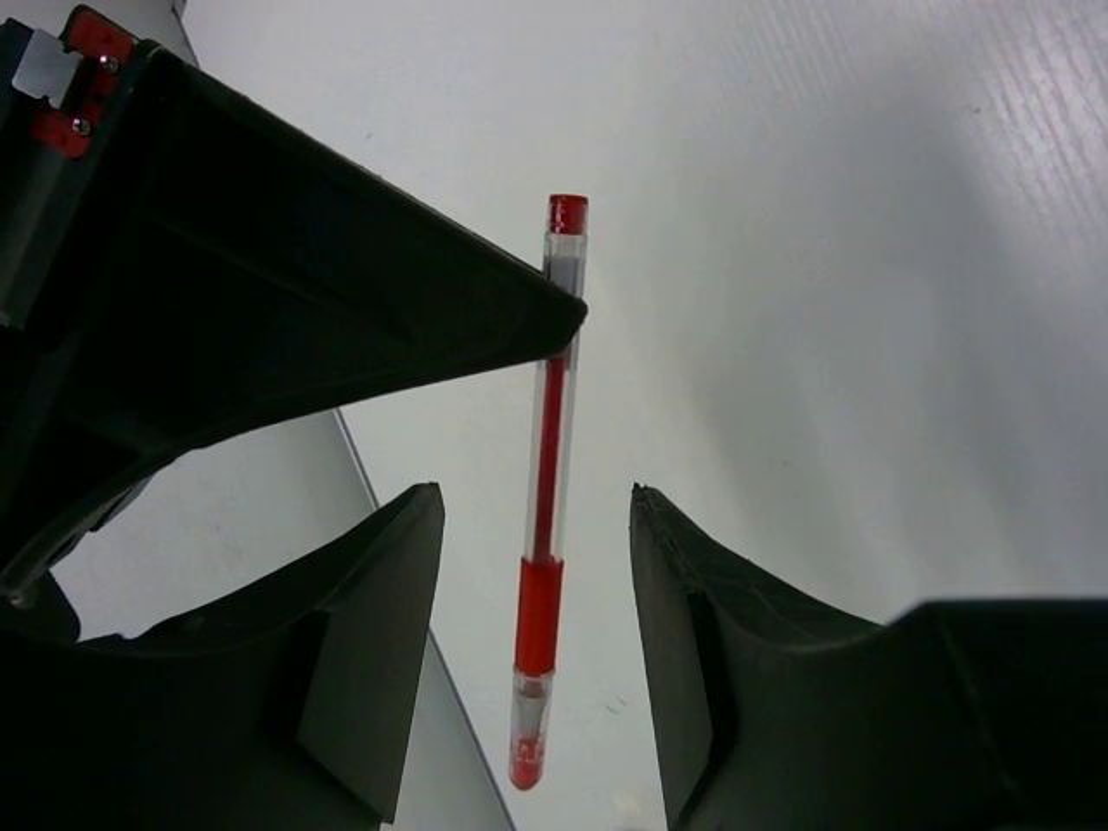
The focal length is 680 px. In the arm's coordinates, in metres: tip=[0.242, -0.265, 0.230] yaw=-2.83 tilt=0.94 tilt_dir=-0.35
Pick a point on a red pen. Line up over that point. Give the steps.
Red pen: pixel (566, 224)
Where the gripper would land: (553, 490)
Offset right in the picture ≈ -0.002 m
Offset up in the picture ≈ 0.058 m
Picture right, in the arm's axes = (cos(yaw), sin(yaw)) = (cos(-2.83), sin(-2.83)) = (-0.952, -0.307)
Picture up, in the arm's axes = (-sin(yaw), cos(yaw)) = (0.307, -0.952)
Move = offset right × picture right + offset up × picture up = -0.002 × (-0.952, -0.307) + 0.058 × (0.307, -0.952) = (0.020, -0.055) m
Target = tip + move = (0.242, -0.265) + (0.020, -0.055) = (0.262, -0.320) m
Length of the move = √(0.020² + (-0.055)²) = 0.059 m
Lined up before moving (within 0.02 m)? 0.059 ≥ 0.02, so no
